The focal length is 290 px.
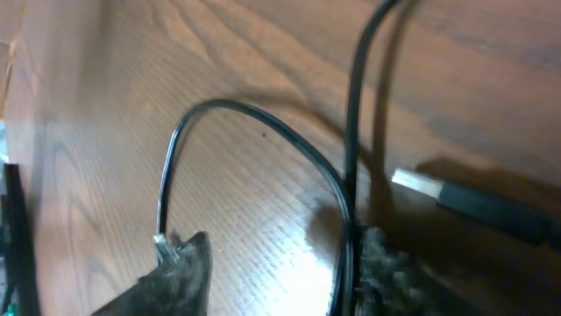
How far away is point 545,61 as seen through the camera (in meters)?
0.07

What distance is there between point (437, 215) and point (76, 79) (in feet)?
1.33

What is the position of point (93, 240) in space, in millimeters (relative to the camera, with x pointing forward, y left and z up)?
(262, 171, -78)

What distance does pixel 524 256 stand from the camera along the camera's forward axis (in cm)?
7.1

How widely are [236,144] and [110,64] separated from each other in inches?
8.07

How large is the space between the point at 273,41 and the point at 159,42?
0.12 m

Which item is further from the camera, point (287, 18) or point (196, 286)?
point (287, 18)

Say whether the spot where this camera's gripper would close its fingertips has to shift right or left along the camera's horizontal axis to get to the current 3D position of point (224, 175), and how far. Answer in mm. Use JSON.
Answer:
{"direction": "left", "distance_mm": 27}

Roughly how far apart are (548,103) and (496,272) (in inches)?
1.77

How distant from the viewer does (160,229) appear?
0.18 metres

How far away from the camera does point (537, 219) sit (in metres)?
0.07

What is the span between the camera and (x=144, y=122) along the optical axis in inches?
8.39

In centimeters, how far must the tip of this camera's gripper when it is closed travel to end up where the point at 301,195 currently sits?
3.0

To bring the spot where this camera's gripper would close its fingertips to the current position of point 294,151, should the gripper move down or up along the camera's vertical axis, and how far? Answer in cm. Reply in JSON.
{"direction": "up", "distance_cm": 3.7}

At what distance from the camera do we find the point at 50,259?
35.1 cm

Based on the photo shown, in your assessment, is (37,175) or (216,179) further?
(37,175)

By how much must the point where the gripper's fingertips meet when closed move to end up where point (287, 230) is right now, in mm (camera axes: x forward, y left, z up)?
(24, -4, 4)

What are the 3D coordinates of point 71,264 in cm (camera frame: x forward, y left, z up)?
(29.7, 21.7, -11.4)

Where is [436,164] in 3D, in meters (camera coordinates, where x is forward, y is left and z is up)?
(0.085, -0.048, -0.002)

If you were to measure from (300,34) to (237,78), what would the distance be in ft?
0.13

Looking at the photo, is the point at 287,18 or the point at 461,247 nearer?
the point at 461,247

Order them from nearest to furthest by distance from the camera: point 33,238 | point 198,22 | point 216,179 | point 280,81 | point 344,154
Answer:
point 344,154, point 280,81, point 216,179, point 198,22, point 33,238

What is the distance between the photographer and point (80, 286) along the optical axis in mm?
276

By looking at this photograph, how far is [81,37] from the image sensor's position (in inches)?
13.57

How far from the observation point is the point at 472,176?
0.08 metres

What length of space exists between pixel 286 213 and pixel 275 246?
1.5cm

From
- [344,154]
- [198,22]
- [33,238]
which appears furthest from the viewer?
[33,238]
